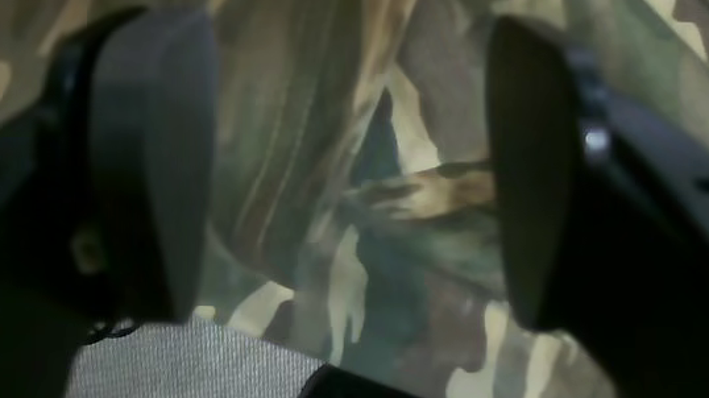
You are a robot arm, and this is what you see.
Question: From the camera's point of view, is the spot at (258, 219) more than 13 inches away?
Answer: no

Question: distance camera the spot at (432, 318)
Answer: 22.5 centimeters

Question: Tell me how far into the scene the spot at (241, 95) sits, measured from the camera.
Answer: 18.8 centimeters

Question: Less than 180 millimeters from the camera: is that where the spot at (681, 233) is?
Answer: yes

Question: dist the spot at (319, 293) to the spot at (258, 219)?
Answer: 3.1 centimeters

